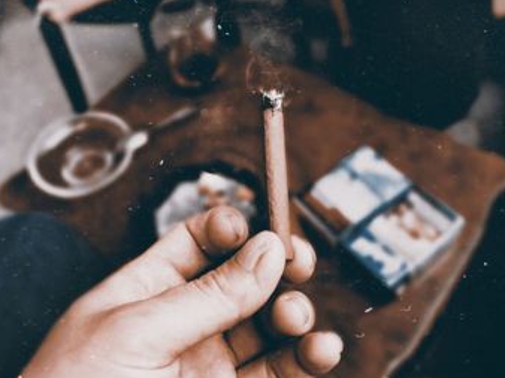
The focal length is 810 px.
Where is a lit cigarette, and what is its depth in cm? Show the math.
Pixel: (277, 168)
Edges: (271, 90), (289, 259)
Span in pixels = √((289 − 271)² + (259 − 90)²) = 170 px
Real span ≈ 7.6 cm
Distance = focal length × real span / span in pixels = 810 × 7.6 / 170 = 36.2 cm
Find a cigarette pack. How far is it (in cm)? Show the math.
Pixel: (380, 217)
Edges: (314, 183), (442, 250)
Span in pixels = √((442 − 314)² + (250 − 183)²) = 144 px
Real span ≈ 8.9 cm
Distance = focal length × real span / span in pixels = 810 × 8.9 / 144 = 50.1 cm
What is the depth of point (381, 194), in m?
0.50
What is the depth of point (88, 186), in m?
0.55
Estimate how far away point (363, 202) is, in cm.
50.4
